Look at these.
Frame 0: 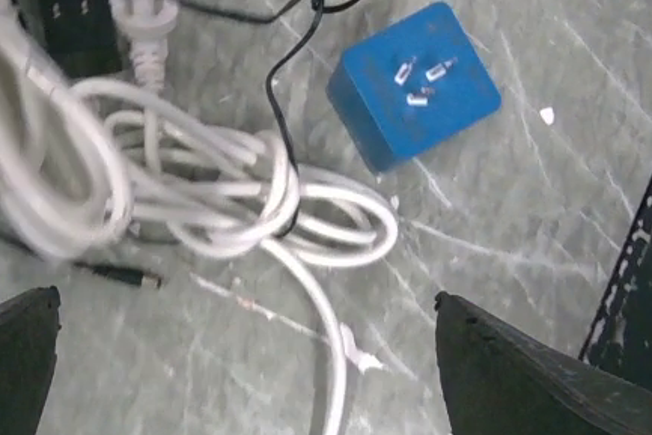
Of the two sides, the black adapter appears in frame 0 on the left.
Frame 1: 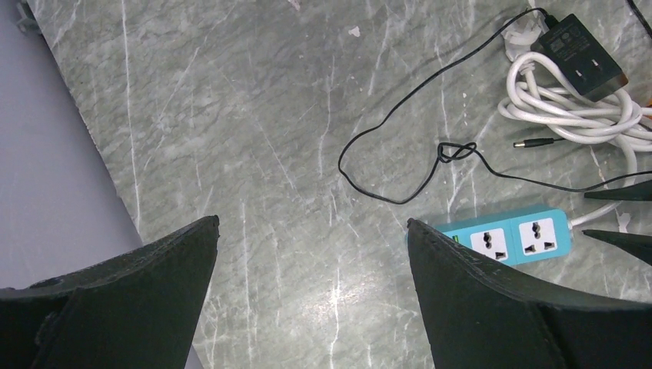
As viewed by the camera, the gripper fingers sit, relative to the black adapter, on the left.
